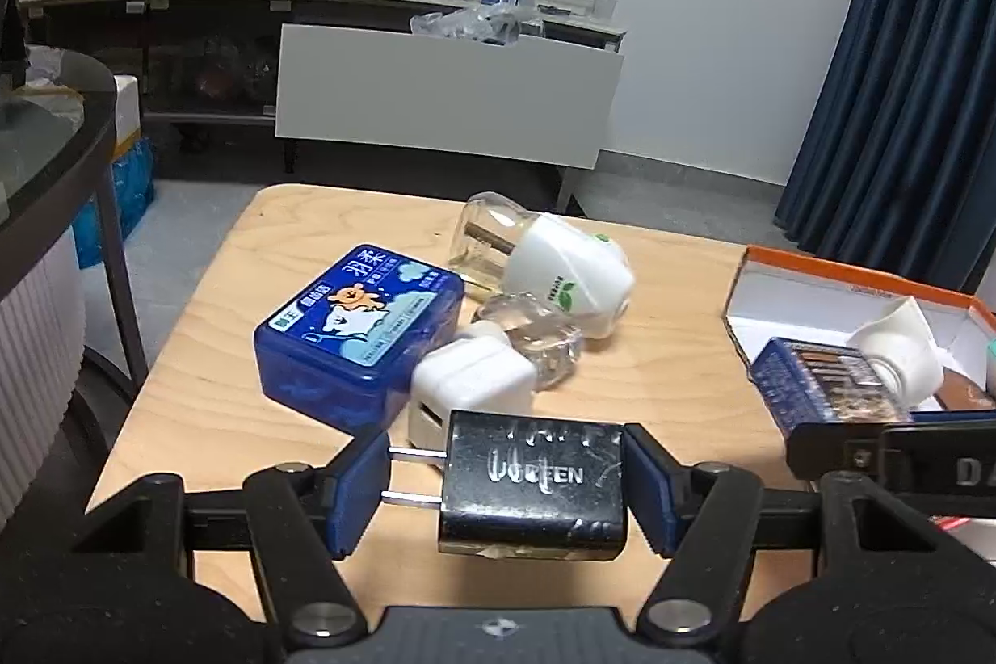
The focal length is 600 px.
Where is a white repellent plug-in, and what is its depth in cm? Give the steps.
Pixel: (481, 375)
Edge pixels: (408, 407), (527, 358)
Size in pixels = √((527 - 408)² + (407 - 358)²) = 129 px
Physical size ≈ 4.6 cm
Distance from the camera = focal length · physical size / size in pixels = 600 · 4.6 / 129 = 21.4 cm
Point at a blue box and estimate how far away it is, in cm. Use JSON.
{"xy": [338, 353], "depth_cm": 21.6}
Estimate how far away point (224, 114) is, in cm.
106.1
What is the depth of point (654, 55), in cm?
145.9
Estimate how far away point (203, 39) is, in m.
1.000
